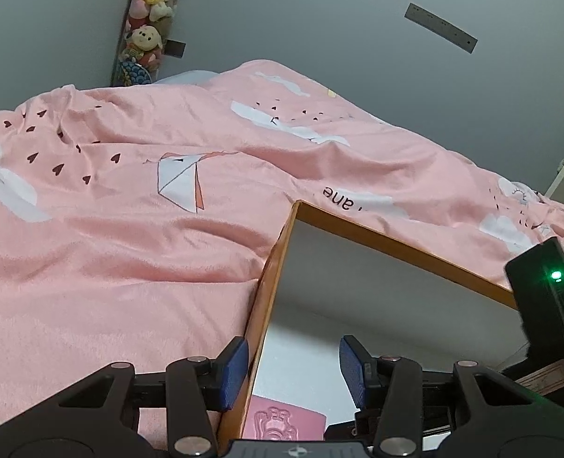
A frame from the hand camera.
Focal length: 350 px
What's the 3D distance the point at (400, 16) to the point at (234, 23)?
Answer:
890 millimeters
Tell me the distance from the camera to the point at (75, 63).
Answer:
1370 millimeters
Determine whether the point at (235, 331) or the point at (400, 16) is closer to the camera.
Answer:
The point at (235, 331)
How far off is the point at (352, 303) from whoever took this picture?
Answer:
308 millimeters
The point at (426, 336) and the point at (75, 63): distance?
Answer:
1828 millimeters
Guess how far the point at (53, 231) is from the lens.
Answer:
227 millimeters
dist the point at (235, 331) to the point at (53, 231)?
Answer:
161 millimeters
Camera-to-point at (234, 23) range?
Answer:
1692 millimeters
